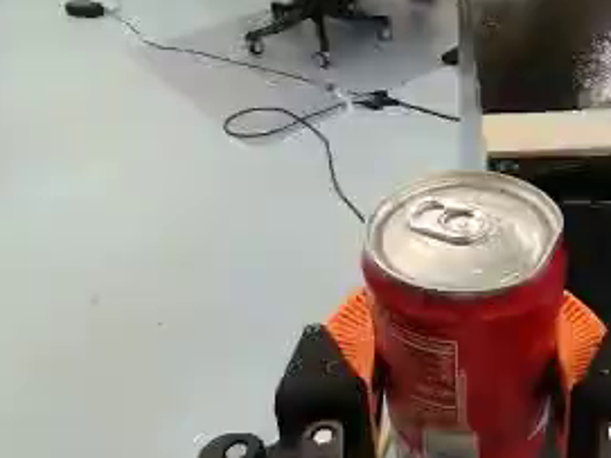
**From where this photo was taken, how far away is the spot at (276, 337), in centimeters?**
127.9

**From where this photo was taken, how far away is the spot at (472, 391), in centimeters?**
14.2

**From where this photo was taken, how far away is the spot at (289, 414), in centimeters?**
14.3

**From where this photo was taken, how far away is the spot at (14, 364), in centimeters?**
137.7

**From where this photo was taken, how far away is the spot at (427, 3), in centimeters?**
275.2

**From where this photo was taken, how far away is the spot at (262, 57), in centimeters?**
246.1

